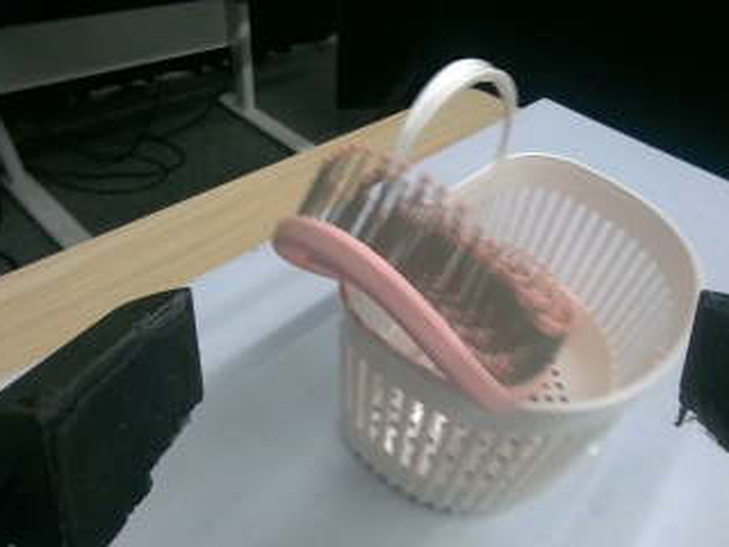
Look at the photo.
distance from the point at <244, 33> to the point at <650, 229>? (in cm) Close to 162.7 centimetres.
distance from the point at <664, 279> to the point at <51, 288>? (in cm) Close to 35.1 centimetres.
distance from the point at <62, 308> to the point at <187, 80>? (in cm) Close to 186.7 centimetres.
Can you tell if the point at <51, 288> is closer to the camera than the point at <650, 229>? no
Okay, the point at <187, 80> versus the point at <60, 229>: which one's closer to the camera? The point at <60, 229> sits closer.
